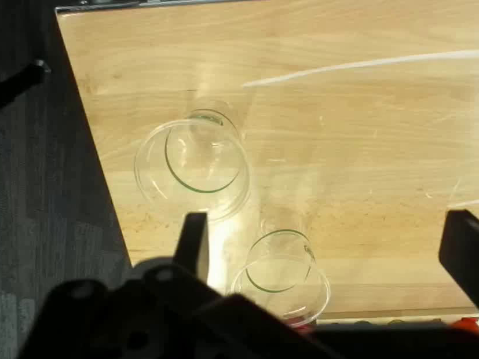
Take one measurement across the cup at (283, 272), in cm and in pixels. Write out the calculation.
Physical size ≈ 11.6 cm
Edge pixels: (249, 252), (329, 299)
Size in pixels = √((329 - 249)² + (299 - 252)²) = 93 px
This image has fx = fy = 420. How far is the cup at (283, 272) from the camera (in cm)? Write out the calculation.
Depth = focal length · physical size / size in pixels = 420 · 11.6 / 93 = 52.4 cm
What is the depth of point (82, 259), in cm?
157.7
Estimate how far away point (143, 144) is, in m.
0.431
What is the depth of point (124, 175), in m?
0.451
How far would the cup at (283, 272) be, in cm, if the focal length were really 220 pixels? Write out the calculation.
Depth = focal length · physical size / size in pixels = 220 · 11.6 / 93 = 27.4 cm
